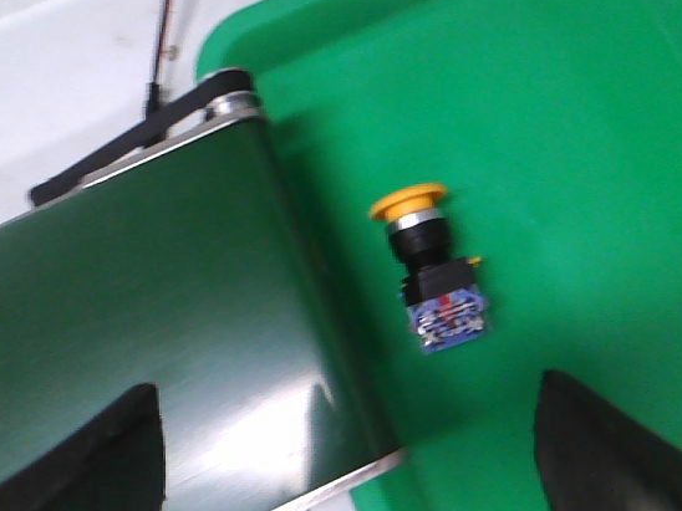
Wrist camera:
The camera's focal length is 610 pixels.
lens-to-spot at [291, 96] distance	339 mm
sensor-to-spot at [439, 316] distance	275 mm
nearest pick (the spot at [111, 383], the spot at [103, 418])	The spot at [103, 418]
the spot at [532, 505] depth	279 mm
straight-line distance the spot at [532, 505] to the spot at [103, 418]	237 mm
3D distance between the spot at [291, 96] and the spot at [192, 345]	159 mm
